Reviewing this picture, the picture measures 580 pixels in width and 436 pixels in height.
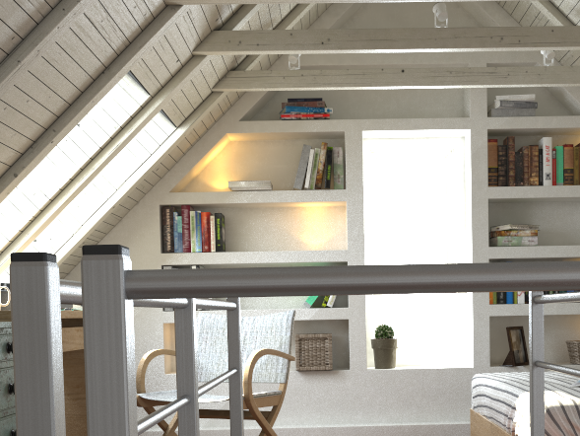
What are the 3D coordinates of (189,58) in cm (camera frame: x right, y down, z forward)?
(-42, -66, 388)

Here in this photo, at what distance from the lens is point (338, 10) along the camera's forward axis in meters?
5.00

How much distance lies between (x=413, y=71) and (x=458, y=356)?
1.65m

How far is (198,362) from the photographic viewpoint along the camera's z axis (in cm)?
399

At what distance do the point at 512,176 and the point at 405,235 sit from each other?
0.73 meters

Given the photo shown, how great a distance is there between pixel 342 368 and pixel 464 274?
4.35 meters

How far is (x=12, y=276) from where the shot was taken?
0.75 metres

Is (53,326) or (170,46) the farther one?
(170,46)

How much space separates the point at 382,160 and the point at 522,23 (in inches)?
42.0

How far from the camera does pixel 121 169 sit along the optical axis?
176 inches

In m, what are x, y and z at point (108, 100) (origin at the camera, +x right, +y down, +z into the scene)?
(-0.76, -0.48, 3.84)

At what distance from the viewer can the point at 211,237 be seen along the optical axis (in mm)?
4924

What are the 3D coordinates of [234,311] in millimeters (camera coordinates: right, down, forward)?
(-145, 243, 2277)

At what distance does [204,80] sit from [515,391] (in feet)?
6.72

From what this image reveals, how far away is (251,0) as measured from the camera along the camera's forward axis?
324 cm

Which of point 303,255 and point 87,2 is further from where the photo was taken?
point 303,255

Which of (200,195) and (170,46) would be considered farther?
(200,195)

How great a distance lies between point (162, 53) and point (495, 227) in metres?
2.20

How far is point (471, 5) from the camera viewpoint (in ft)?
16.6

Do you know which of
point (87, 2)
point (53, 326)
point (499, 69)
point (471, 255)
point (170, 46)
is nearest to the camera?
point (53, 326)

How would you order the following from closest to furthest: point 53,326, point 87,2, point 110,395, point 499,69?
1. point 110,395
2. point 53,326
3. point 87,2
4. point 499,69

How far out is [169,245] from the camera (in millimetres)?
4926

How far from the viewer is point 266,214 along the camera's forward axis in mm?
5100
